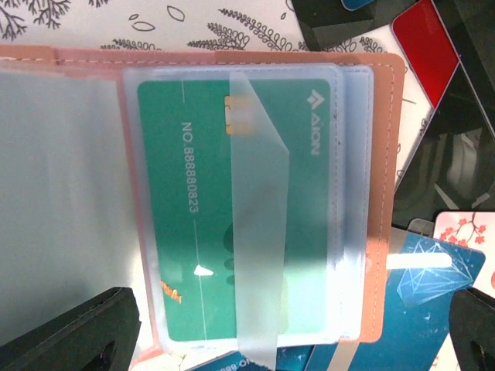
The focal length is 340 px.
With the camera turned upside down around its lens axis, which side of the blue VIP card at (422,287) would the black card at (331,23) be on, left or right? Right.
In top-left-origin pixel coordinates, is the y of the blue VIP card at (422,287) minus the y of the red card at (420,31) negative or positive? Positive.
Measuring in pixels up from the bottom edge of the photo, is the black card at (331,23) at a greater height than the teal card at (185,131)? Yes.
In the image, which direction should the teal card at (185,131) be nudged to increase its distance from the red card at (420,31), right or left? Left.
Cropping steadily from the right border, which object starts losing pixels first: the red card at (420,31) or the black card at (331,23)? The red card.
